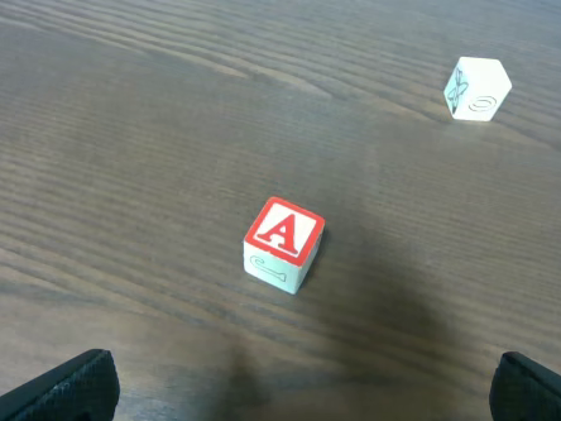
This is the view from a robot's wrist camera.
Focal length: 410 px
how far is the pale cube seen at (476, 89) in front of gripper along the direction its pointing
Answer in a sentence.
The pale cube seen at (476, 89) lies ahead of the gripper tips, along the gripper axis, by 21.4 centimeters.
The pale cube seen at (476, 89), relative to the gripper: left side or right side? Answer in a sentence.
To grasp the pale cube seen at (476, 89), the jaws have to slide right.
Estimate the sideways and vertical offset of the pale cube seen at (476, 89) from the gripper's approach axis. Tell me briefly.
Move the gripper 11.7 centimeters right and 3.6 centimeters up.
